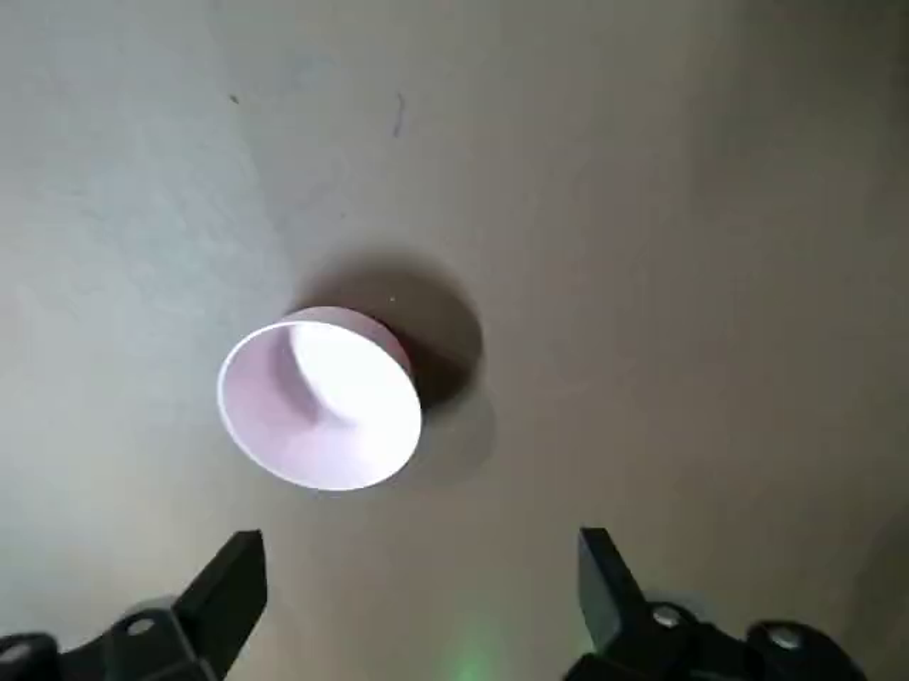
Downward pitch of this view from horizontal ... 61 degrees
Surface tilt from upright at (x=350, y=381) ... 88 degrees
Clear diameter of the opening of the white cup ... 10.8 centimeters
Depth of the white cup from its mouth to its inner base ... 4.5 centimeters
